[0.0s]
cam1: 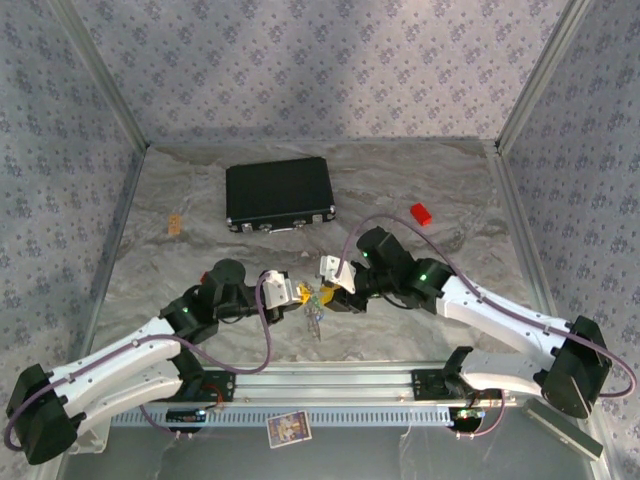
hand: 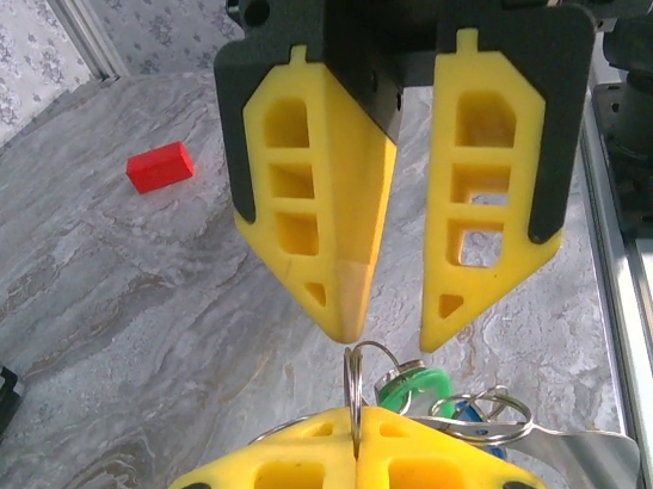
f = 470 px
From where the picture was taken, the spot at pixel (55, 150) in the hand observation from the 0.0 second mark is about 25 in away.
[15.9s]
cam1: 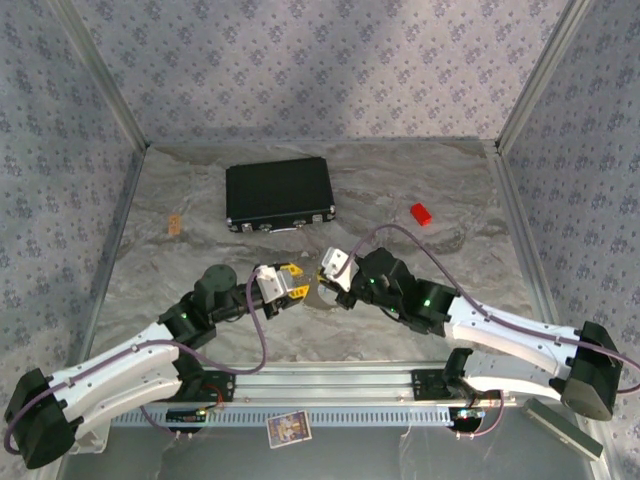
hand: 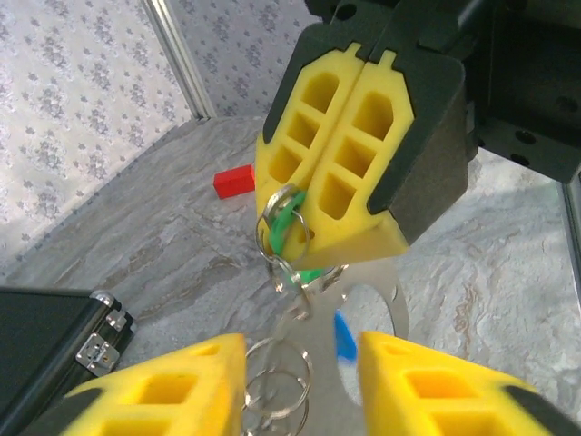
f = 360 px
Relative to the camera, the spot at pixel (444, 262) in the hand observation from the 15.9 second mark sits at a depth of 14 in.
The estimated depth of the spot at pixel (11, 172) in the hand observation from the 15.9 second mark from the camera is 22 in.
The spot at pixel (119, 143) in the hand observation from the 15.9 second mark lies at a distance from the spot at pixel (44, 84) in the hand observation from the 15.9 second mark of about 6 in.
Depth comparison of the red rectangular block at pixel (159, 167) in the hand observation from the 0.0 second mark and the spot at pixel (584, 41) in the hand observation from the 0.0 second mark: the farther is the red rectangular block at pixel (159, 167) in the hand observation from the 0.0 second mark.
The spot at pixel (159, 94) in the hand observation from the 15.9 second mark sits 31 in from the camera.
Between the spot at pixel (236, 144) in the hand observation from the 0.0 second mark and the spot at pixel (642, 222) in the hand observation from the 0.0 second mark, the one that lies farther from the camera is the spot at pixel (642, 222) in the hand observation from the 0.0 second mark.
